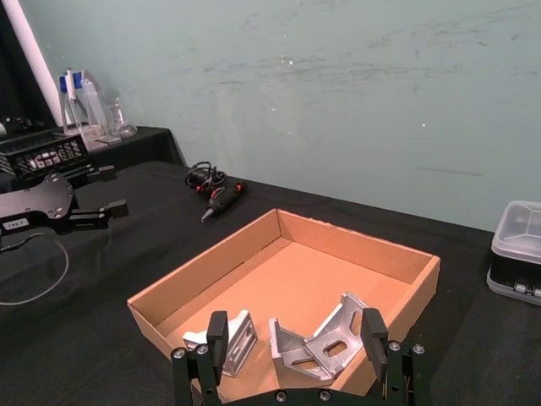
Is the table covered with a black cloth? Yes, it is.
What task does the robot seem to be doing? Handling metal brackets in a cardboard box
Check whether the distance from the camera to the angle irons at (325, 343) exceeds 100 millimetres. Yes
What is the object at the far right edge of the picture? It is a plastic container with a clear lid and a dark lower part.
